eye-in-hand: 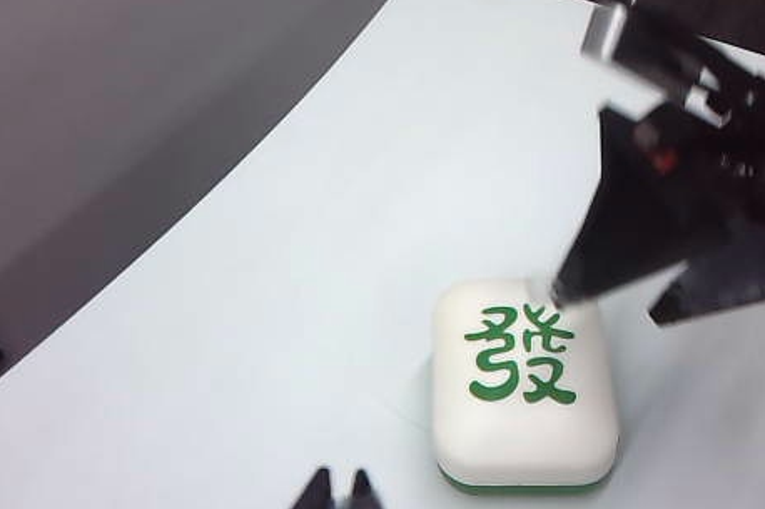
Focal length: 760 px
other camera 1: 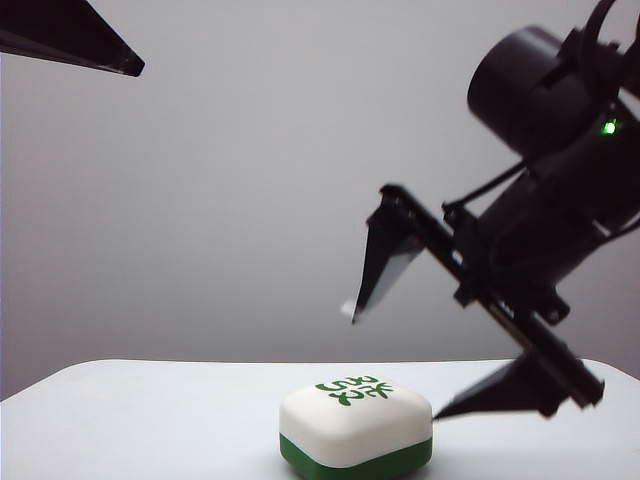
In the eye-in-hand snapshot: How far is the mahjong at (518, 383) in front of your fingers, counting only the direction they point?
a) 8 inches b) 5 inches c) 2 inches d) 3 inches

a) 8 inches

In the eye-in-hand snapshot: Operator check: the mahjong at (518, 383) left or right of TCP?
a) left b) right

b) right

